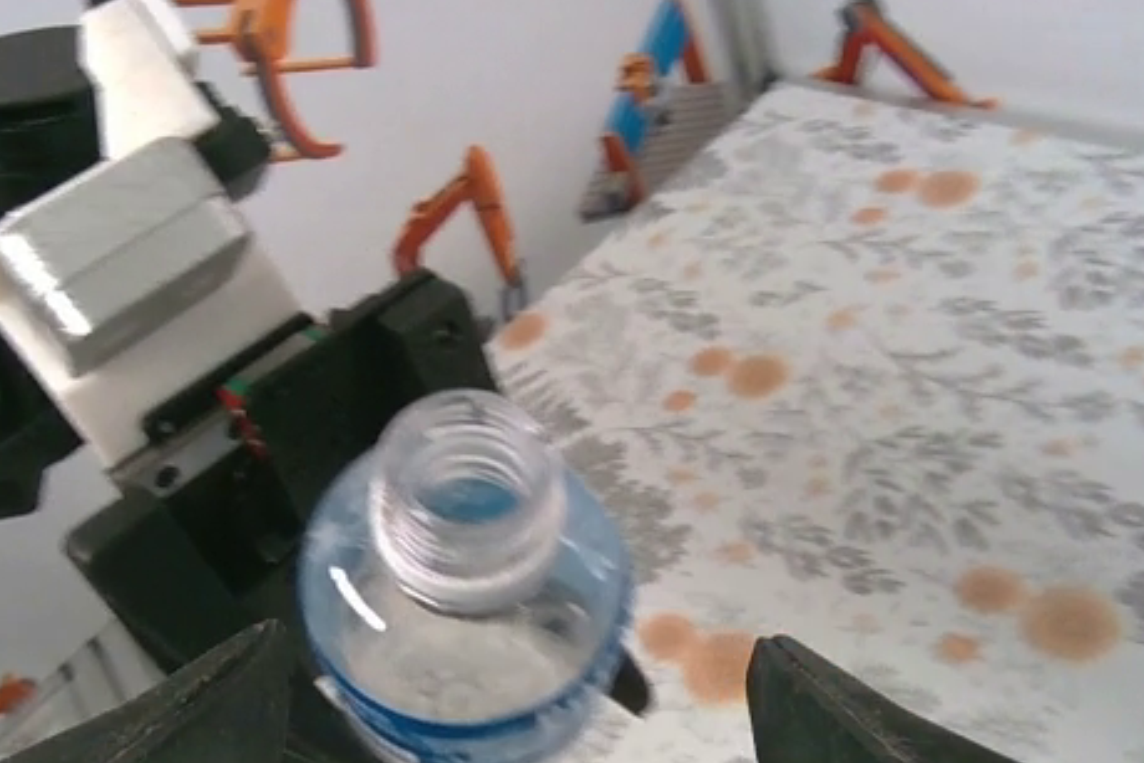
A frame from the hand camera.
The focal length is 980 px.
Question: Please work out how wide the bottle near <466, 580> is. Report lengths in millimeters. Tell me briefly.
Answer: Around 62 mm, I'd say.

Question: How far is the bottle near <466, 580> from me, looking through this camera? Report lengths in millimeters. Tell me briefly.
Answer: Roughly 159 mm.

